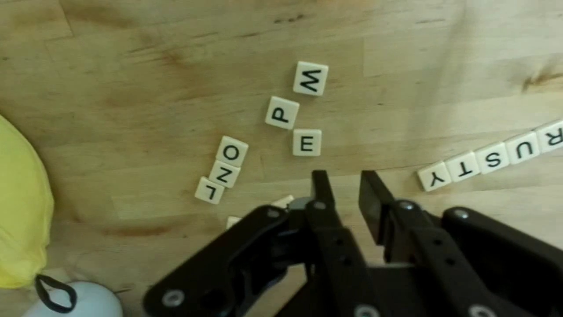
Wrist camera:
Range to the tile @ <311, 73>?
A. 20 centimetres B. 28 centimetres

A

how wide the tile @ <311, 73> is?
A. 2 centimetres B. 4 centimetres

A

